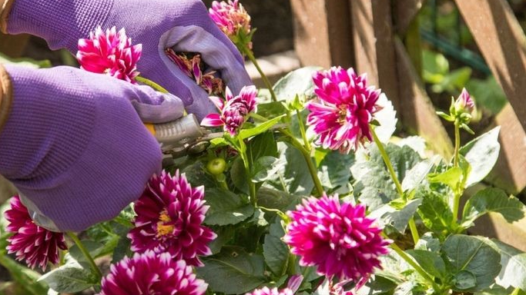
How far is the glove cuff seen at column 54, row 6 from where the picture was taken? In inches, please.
42.2 in.
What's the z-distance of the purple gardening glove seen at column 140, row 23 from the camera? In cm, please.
105.6 cm.
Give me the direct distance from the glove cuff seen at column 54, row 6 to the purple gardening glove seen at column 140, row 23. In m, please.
0.068 m.
